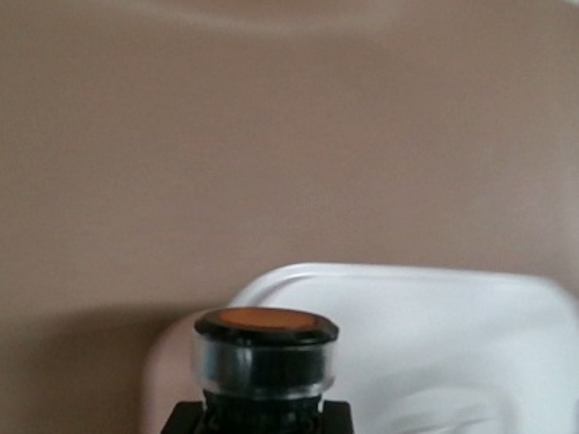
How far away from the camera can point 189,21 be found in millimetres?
476

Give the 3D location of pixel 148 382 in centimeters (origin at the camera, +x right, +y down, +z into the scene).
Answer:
(-9.6, 11.3, 41.4)

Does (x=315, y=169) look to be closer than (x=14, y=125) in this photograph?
No

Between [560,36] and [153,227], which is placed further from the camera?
[560,36]

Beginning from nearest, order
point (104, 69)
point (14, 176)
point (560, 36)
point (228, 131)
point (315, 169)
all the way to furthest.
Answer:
point (14, 176) < point (104, 69) < point (228, 131) < point (315, 169) < point (560, 36)

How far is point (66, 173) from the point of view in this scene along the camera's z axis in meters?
0.41

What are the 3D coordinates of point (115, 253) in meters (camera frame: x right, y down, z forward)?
(-0.119, 0.025, 0.418)

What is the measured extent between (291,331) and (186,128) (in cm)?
34.4

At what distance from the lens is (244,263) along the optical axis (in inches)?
18.68

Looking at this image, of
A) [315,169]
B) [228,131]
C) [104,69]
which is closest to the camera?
[104,69]

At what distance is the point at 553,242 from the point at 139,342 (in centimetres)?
51.7

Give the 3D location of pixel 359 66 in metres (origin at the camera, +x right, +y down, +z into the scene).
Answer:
(0.066, -0.141, 0.574)

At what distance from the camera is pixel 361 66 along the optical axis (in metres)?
0.57

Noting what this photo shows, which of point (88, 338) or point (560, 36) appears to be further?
point (560, 36)

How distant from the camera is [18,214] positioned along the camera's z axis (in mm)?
386

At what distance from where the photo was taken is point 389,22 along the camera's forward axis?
60.6 cm

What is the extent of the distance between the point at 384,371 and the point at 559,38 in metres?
0.62

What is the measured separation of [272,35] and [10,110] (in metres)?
0.23

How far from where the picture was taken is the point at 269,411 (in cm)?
13.6

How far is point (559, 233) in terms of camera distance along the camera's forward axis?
72.8 cm

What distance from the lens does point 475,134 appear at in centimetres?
66.1

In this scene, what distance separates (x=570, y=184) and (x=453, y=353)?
0.47 metres

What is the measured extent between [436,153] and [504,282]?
22.8cm
